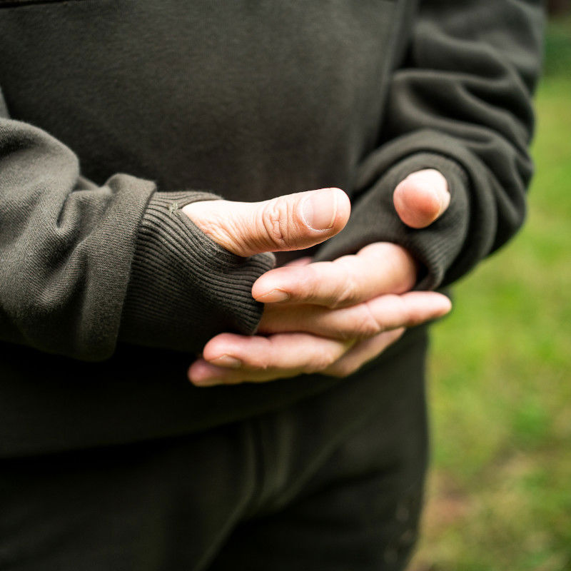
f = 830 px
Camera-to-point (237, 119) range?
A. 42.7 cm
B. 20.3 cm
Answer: A
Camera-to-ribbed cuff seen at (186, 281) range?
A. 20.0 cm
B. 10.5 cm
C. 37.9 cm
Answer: C
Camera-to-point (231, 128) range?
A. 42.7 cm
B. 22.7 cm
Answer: A
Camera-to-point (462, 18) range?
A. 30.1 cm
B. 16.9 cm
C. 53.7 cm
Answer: C
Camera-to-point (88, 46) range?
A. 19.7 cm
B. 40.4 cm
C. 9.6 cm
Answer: B
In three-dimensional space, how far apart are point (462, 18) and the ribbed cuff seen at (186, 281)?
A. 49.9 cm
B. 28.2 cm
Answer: B
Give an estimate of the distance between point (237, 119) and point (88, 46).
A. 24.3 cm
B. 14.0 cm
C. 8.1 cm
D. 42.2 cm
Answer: C
